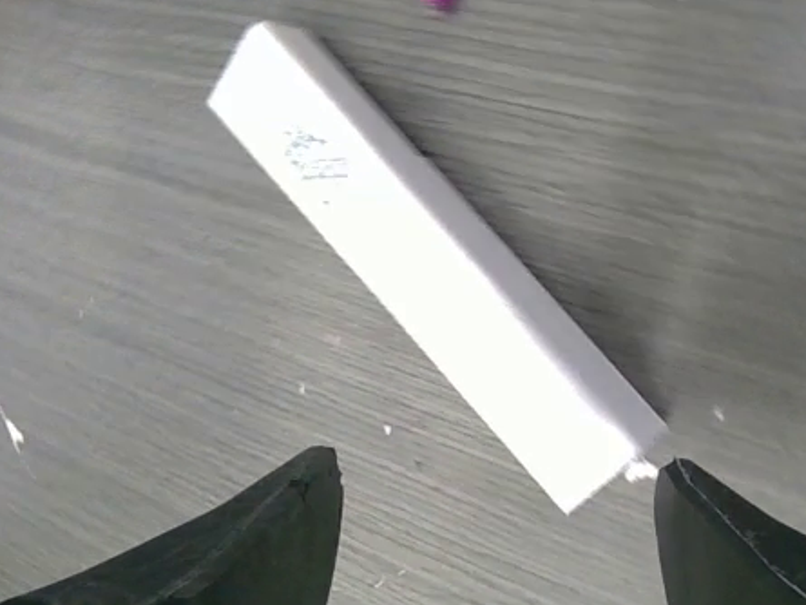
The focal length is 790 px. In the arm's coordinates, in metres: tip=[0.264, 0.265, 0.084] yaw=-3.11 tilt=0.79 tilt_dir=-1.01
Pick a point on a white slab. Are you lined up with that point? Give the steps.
White slab: pixel (567, 413)
Spot straight below the gripper: (588, 415)
Gap right in the picture ≈ -0.006 m
Gap up in the picture ≈ -0.001 m
Picture right, in the arm's axes = (cos(yaw), sin(yaw)) = (cos(-3.11), sin(-3.11)) = (-1.000, -0.032)
Picture up, in the arm's axes = (-sin(yaw), cos(yaw)) = (0.032, -1.000)
Move = gap right * picture right + gap up * picture up = -0.006 * (-1.000, -0.032) + (-0.001) * (0.032, -1.000) = (0.006, 0.001) m
Target = tip + move = (0.264, 0.265) + (0.006, 0.001) = (0.270, 0.266) m
Distance to move = sqrt(0.006^2 + 0.001^2) = 0.006 m
Lined up (within 0.02 m)? 0.006 < 0.02, so yes
